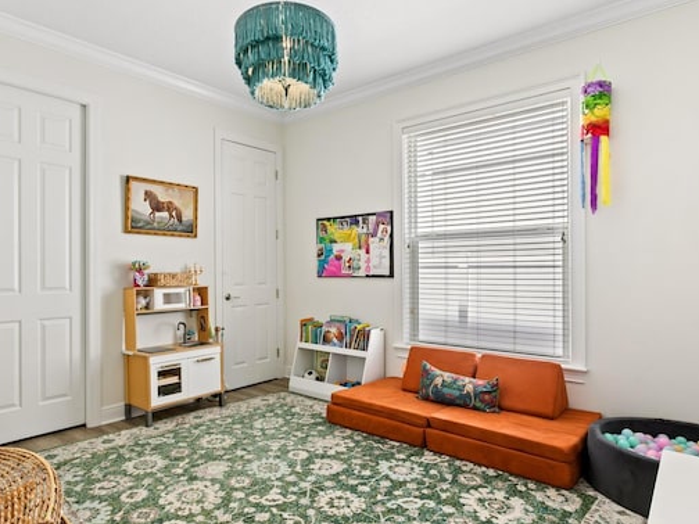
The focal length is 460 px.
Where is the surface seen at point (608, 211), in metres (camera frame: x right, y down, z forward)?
(1.69, -0.33, 3.10)

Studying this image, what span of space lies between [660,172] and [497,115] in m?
1.18

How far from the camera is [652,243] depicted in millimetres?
2938

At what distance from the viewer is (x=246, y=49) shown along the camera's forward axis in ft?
7.22

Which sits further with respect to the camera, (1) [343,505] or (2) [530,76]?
(2) [530,76]

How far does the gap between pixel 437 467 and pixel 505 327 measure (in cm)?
127

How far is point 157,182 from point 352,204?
177cm

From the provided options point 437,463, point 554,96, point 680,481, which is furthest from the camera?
point 554,96

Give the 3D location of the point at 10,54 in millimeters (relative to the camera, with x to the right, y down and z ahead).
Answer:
(-2316, -1414, 3072)

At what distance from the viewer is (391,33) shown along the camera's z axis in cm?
334

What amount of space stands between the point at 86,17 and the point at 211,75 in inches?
42.8

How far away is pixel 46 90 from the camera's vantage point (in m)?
3.24

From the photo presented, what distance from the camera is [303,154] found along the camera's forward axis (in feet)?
16.1

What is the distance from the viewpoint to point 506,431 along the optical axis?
8.89 ft

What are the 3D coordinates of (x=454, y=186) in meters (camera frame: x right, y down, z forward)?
(0.85, -0.62, 3.82)

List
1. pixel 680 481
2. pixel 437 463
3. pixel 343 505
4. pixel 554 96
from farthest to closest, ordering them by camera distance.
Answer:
pixel 554 96 → pixel 437 463 → pixel 343 505 → pixel 680 481

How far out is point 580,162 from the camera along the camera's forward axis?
3192 millimetres

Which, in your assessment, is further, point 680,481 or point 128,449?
point 128,449

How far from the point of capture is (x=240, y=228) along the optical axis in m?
4.60

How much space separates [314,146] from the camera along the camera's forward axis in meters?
4.80

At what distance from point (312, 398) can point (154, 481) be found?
1836 mm

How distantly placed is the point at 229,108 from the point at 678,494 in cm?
439
